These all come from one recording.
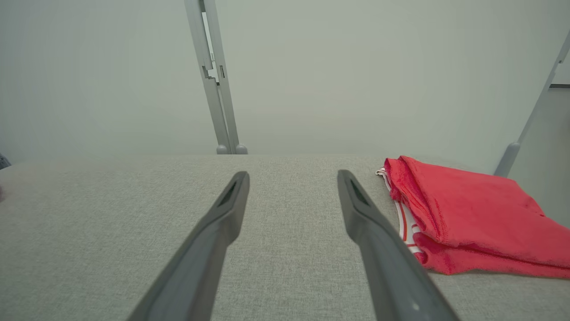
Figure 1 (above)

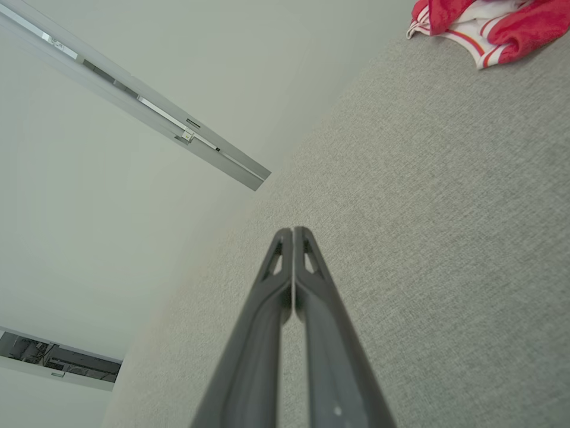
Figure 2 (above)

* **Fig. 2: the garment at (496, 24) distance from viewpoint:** 8.1 in
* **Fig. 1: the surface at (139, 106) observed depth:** 28.8 in
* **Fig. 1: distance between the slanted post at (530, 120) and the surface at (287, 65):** 30.6 in
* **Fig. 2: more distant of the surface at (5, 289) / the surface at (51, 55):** the surface at (5, 289)
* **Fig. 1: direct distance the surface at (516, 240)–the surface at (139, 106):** 36.4 in
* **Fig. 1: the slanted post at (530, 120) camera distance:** 25.9 in
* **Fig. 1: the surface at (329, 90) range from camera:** 26.1 in
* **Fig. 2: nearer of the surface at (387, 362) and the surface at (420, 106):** the surface at (387, 362)
